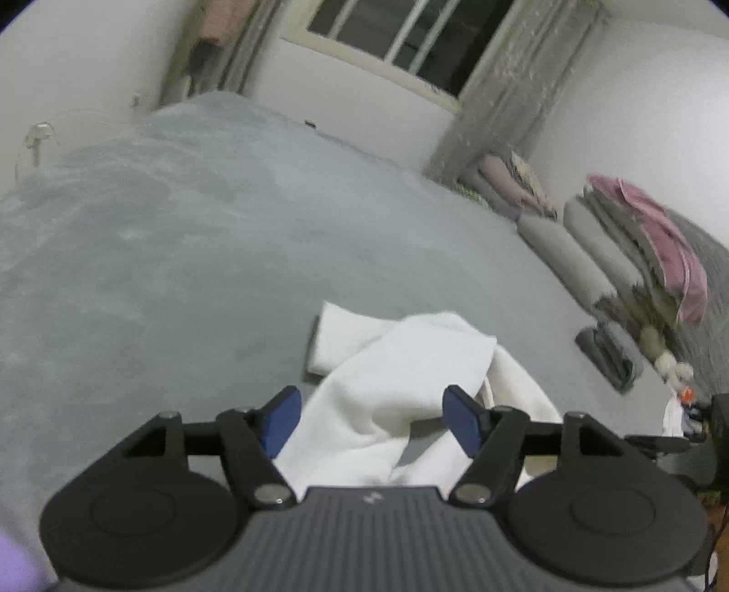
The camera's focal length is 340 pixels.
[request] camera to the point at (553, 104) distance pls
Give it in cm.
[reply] 210.9
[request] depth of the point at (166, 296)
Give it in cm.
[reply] 23.8
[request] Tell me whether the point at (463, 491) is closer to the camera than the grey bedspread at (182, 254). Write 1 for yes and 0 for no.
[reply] 1
